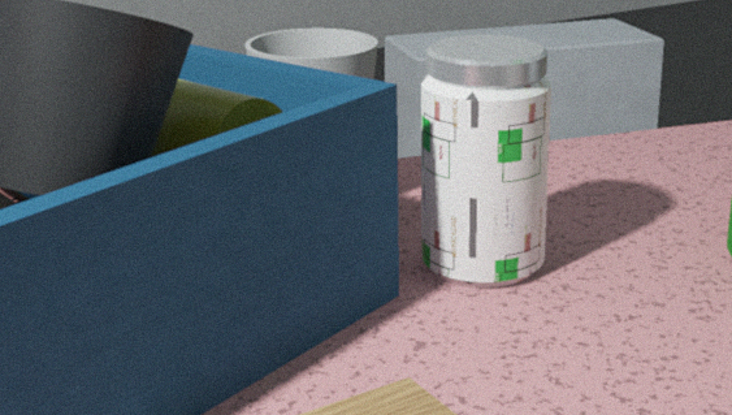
- Check which of the cup at (76, 90) and the jar at (484, 159) is farther from the camera.
1. the jar 2. the cup
- 1
- What's the distance to the surface at (654, 64) from the camera position?
1. 184 centimetres 2. 91 centimetres 3. 368 centimetres
- 1
- How far does the surface at (278, 96) lie from the point of view of this shot?
1. 220 centimetres 2. 115 centimetres 3. 31 centimetres 4. 60 centimetres
- 4
